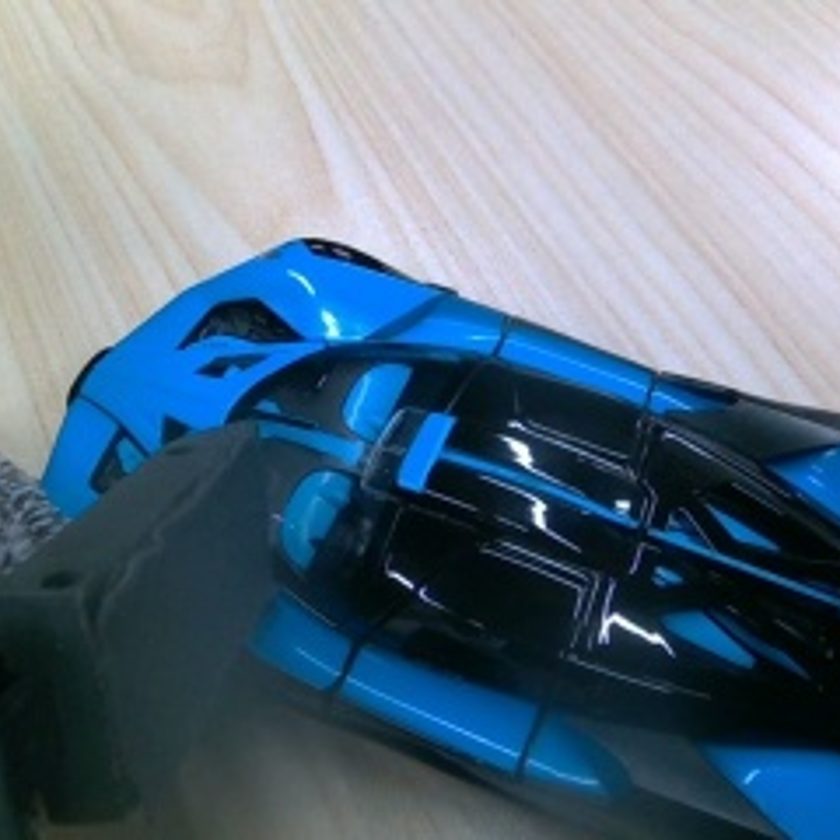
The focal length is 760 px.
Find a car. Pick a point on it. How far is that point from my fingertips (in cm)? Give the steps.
Where the fingertips would meet: at (573, 463), depth ≈ 11.2 cm
Car: at (579, 544), depth ≈ 9.7 cm
Forward = object depth - fingertip depth = 9.7 - 11.2 = -1.5 cm
Right of the fingertips ≈ 0.0 cm
Down from the fingertips ≈ 0.9 cm
Straight-line distance = √(forward² + right² + down²) = √((-1.5)² + 0.0² + 0.9²) = 1.7 cm
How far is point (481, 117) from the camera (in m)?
0.180
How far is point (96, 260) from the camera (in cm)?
15.5
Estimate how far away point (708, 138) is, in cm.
17.9
